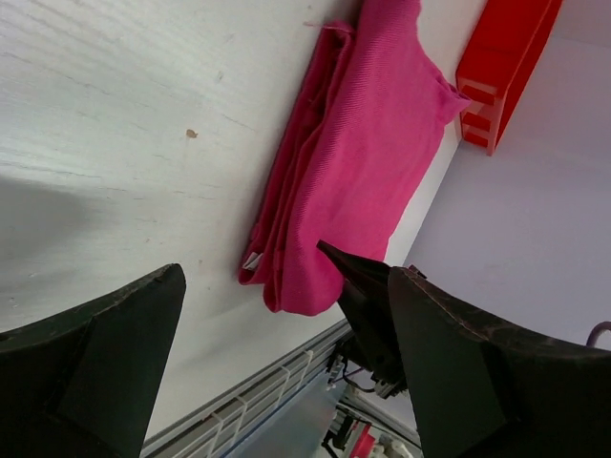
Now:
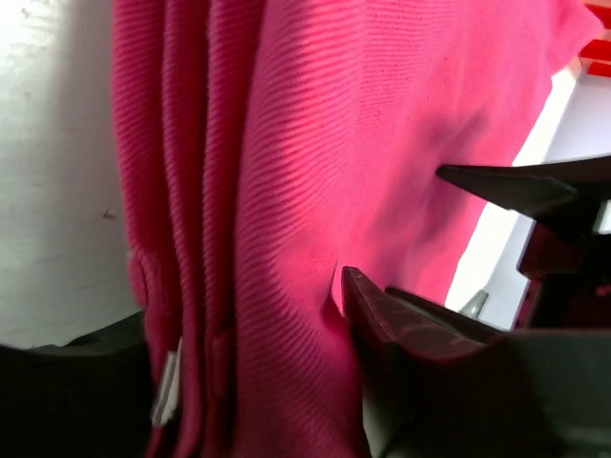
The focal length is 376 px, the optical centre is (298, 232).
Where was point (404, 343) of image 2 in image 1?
on the gripper
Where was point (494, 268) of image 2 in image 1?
hidden
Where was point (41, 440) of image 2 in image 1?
on the gripper
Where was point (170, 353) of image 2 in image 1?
on the gripper
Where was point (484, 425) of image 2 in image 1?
on the gripper
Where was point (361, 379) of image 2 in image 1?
on the gripper
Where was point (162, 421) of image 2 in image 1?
on the gripper
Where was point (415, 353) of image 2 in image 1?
on the gripper
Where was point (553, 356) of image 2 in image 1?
on the gripper
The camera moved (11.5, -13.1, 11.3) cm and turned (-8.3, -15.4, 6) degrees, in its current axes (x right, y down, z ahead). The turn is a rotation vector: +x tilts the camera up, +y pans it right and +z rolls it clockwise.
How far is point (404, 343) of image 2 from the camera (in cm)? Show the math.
In image 1: it moves with the camera, so can't triangulate
Estimated depth: about 7.3 cm
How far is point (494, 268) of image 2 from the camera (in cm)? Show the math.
In image 1: hidden, so can't triangulate
Estimated depth: about 79.2 cm
